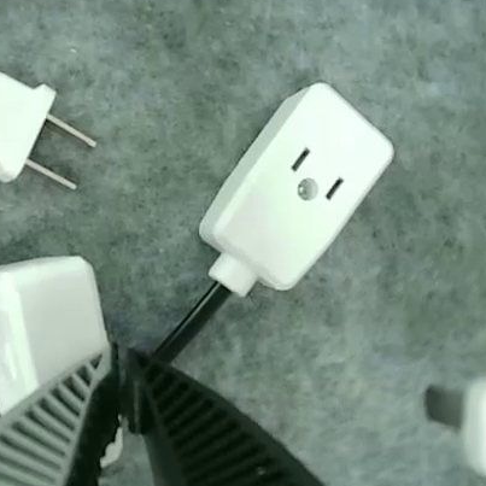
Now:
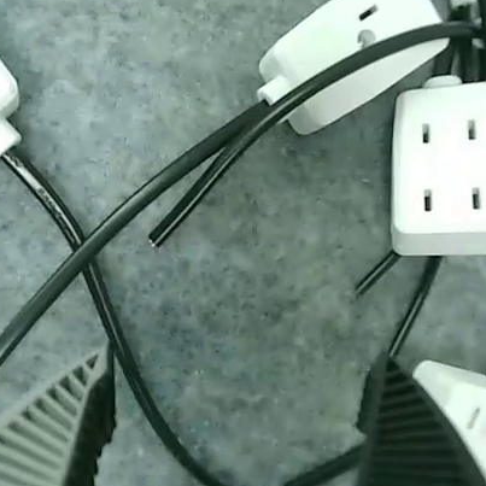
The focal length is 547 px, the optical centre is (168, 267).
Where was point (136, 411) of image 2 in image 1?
out of view
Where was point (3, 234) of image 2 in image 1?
out of view
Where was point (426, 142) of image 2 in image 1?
out of view
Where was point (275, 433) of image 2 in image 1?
out of view
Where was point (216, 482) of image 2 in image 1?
out of view
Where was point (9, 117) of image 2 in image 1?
out of view
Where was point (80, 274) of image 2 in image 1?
out of view
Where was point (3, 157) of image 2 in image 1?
out of view
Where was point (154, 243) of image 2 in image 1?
out of view
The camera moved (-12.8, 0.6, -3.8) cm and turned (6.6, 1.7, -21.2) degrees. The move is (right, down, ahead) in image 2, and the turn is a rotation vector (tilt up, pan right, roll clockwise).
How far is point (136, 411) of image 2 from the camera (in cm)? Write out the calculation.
In image 1: out of view, so can't triangulate
Depth ≈ 13.4 cm
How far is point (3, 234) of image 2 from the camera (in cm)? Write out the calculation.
In image 1: out of view, so can't triangulate
Depth ≈ 12.9 cm
